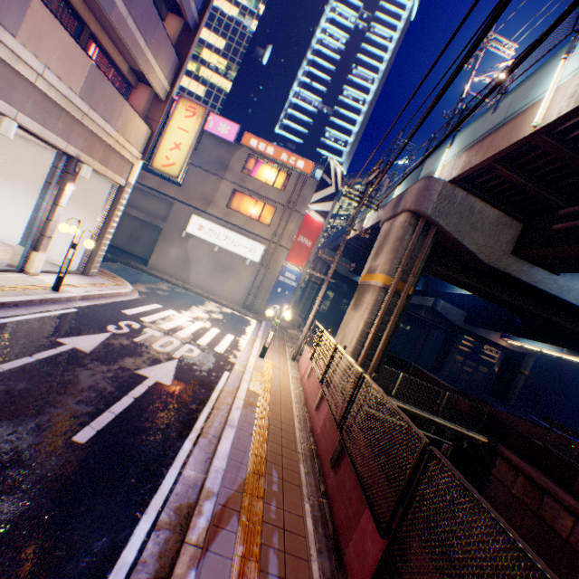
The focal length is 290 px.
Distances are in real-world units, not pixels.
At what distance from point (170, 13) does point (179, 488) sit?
1739 centimetres

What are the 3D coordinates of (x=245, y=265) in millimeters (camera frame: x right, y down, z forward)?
(-3488, -1906, 23016)

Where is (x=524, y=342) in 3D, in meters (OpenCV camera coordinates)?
(28.10, 6.34, 34.66)

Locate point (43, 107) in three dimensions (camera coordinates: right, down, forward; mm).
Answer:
(-6695, -4969, 7891)

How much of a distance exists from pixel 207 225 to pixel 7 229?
11876 mm

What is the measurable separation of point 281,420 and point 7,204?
14642mm

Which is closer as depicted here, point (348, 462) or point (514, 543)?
point (514, 543)

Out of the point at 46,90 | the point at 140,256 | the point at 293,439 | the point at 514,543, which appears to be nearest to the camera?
the point at 514,543

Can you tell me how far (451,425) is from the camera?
14352mm

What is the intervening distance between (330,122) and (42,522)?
190ft

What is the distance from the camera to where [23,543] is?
2.89m

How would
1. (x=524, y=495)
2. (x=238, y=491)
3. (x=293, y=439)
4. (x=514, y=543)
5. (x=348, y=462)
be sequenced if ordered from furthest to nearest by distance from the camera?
(x=524, y=495) → (x=293, y=439) → (x=348, y=462) → (x=238, y=491) → (x=514, y=543)

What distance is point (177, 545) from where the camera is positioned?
11.4ft

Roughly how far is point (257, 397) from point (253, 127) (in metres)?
52.5

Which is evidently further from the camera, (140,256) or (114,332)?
(140,256)

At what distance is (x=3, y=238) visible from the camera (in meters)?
12.4

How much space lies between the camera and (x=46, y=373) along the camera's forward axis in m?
5.56

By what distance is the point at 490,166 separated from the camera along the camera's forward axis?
939 cm

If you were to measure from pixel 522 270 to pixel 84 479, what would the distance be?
14.5 meters

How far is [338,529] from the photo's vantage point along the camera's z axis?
434 centimetres

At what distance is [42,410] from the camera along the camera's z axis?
463cm

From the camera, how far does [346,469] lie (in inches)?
191

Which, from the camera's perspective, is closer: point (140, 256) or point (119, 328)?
point (119, 328)
